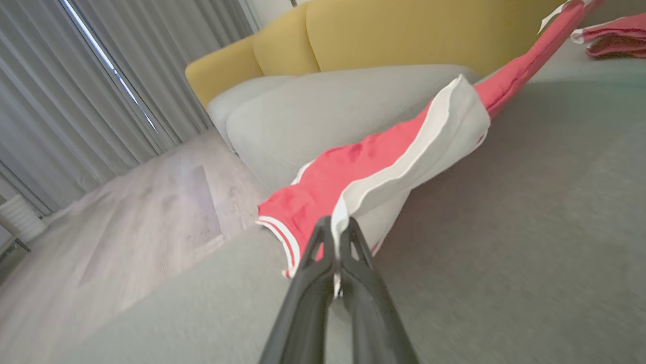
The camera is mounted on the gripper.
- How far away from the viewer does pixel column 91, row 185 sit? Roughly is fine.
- approximately 10 feet
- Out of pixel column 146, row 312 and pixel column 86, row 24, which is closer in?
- pixel column 146, row 312
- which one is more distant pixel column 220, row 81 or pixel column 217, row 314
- pixel column 220, row 81
